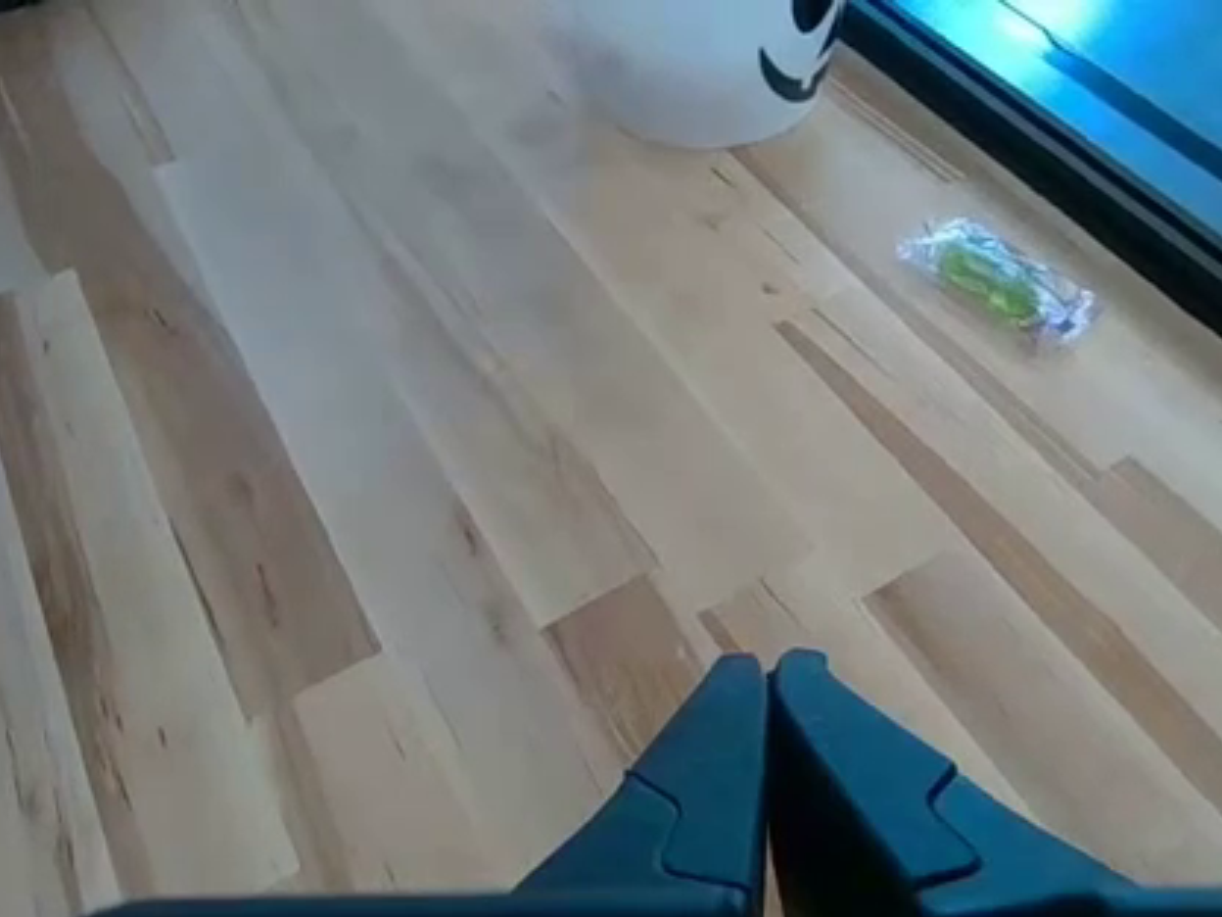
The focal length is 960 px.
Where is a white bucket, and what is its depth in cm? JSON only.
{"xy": [700, 69], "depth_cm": 39.1}
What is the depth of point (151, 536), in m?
0.315
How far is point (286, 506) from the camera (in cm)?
32.1
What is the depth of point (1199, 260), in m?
0.360
